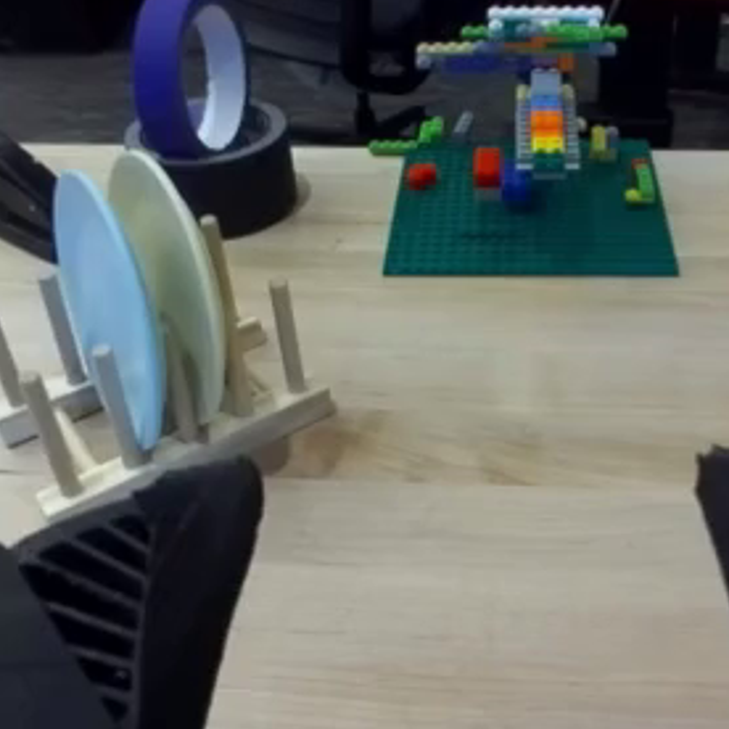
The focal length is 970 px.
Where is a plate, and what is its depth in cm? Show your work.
Location: (106, 302)
Endpoints: (70, 173), (148, 447)
Size in the image = sqrt((148 - 70)^2 + (447 - 173)^2) = 285 px
Real size ≈ 10.8 cm
Distance from the camera = focal length * real size / size in the image = 970 * 10.8 / 285 = 36.8 cm
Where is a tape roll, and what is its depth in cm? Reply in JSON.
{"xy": [188, 130], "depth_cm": 52.0}
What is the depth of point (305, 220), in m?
0.574
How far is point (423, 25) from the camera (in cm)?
186.6
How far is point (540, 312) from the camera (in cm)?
49.5
